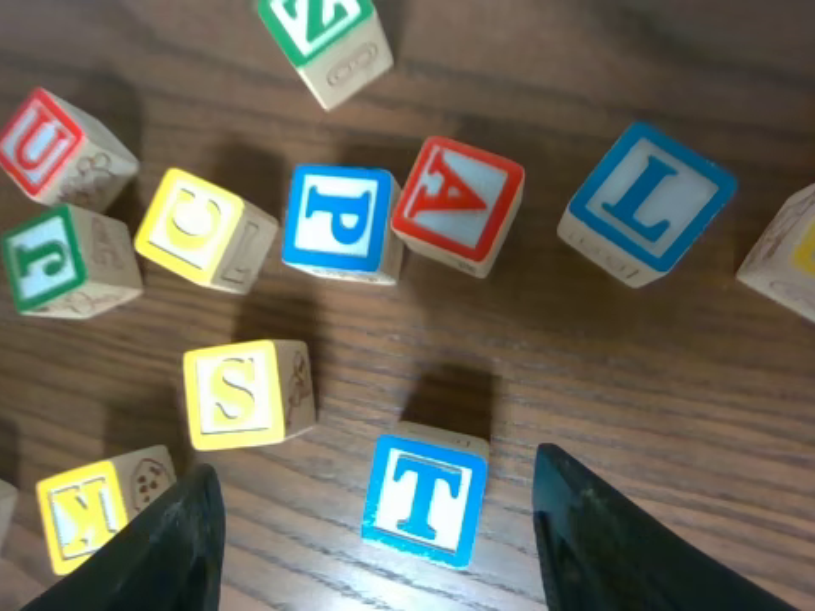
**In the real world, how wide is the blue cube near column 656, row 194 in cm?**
3.0 cm

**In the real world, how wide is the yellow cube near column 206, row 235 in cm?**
3.9 cm

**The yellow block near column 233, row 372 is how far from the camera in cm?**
16.3 cm

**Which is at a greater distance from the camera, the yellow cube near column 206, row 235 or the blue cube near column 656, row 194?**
The yellow cube

